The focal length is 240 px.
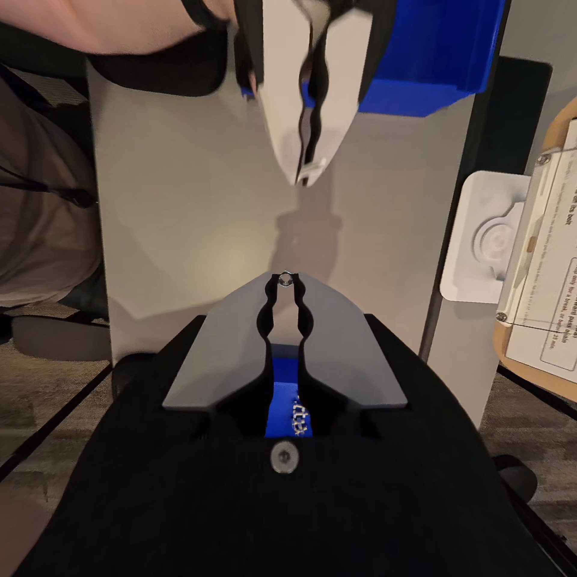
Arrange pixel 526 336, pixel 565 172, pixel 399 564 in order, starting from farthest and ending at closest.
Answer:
1. pixel 526 336
2. pixel 565 172
3. pixel 399 564

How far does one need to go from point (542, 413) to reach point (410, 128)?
1999 millimetres

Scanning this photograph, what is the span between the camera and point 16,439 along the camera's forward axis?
4.038 feet

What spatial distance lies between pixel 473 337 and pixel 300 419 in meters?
0.383

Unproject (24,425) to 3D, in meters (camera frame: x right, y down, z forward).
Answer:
(-1.329, 0.688, 1.217)

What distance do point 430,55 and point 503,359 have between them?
1.496 ft

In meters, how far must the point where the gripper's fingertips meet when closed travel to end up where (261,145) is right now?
0.318

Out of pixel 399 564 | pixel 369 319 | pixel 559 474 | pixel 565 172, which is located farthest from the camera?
pixel 559 474

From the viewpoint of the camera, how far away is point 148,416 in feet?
0.201

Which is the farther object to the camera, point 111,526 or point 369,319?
point 369,319

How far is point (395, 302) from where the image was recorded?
45.4cm

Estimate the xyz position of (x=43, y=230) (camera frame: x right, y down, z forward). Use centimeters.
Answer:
(-38.4, -9.0, 37.9)

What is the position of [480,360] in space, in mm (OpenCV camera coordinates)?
(395, 148, 498)

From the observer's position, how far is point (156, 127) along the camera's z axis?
0.359 meters

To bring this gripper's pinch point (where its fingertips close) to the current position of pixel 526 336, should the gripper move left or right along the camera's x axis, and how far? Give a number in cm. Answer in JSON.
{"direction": "right", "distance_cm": 30.4}

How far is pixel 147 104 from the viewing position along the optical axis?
35.1cm

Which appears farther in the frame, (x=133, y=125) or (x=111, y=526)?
(x=133, y=125)

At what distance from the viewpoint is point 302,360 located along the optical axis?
0.077 metres

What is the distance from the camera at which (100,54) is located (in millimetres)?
313

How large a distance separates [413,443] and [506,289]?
36.0cm

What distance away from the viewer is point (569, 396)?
281 millimetres

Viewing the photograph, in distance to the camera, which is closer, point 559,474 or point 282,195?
point 282,195

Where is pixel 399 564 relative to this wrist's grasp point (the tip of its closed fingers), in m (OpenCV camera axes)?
(0.019, 0.049, -0.108)

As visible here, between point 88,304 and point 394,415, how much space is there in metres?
0.682

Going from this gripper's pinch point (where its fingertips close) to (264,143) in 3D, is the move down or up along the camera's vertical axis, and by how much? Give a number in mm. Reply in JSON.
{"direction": "up", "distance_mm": 218}

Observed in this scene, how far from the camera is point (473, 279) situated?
45.1cm

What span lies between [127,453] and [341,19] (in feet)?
0.703
